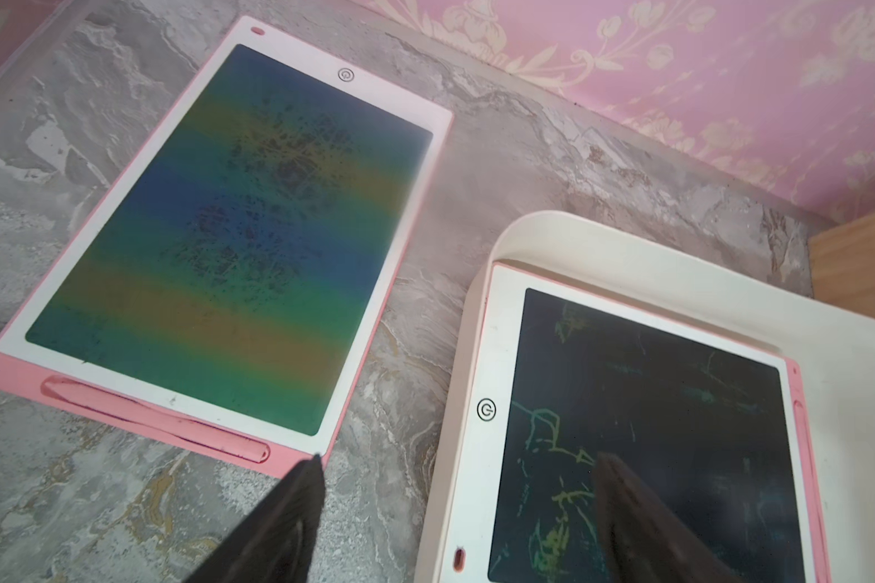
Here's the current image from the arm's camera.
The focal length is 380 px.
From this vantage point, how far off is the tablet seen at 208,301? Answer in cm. 23.5cm
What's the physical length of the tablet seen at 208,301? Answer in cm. 27.2cm
